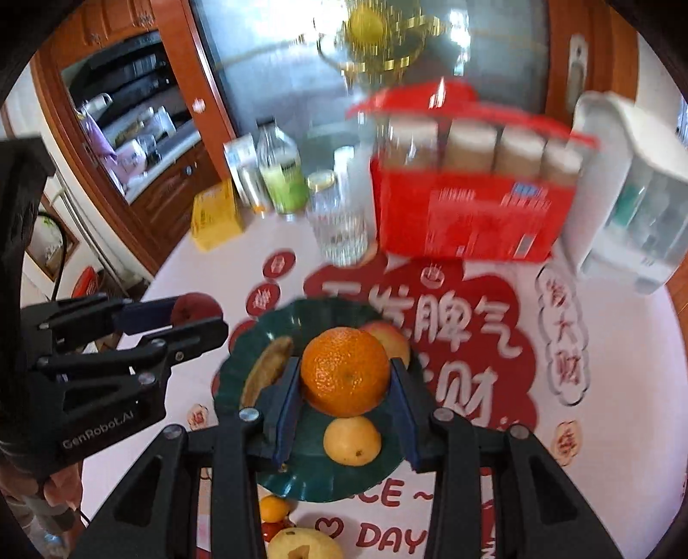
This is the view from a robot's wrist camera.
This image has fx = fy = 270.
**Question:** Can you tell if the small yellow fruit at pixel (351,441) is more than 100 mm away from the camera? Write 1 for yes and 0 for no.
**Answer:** 1

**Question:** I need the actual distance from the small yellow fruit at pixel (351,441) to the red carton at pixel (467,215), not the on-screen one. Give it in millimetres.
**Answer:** 279 mm or so.

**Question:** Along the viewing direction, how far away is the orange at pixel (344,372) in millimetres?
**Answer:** Close to 97 mm.

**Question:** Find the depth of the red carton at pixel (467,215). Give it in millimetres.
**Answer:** Roughly 286 mm from the viewpoint.

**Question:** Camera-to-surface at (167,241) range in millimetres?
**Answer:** Depth: 1135 mm.

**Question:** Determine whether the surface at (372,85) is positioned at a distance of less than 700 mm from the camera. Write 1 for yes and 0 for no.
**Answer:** 1

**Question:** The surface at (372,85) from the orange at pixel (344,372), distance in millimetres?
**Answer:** Estimated: 455 mm.

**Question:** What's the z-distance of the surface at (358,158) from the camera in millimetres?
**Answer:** Depth: 360 mm.

